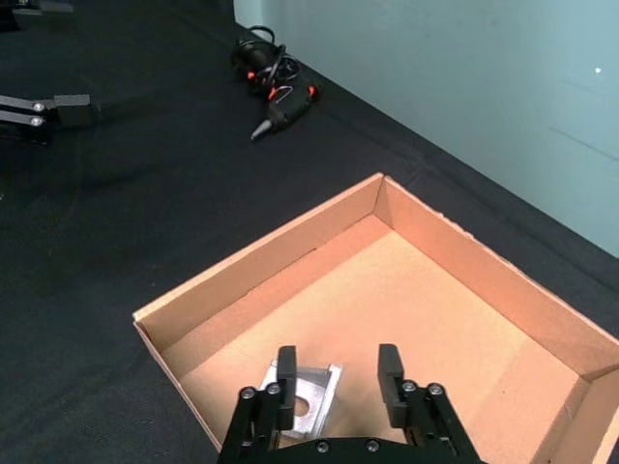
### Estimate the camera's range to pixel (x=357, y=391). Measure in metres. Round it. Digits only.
0.22

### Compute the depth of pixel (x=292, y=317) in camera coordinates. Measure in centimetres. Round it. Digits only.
25

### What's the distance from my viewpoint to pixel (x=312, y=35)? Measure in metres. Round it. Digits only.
0.85

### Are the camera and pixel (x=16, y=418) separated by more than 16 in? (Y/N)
N

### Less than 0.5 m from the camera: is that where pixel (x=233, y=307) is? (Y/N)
Y

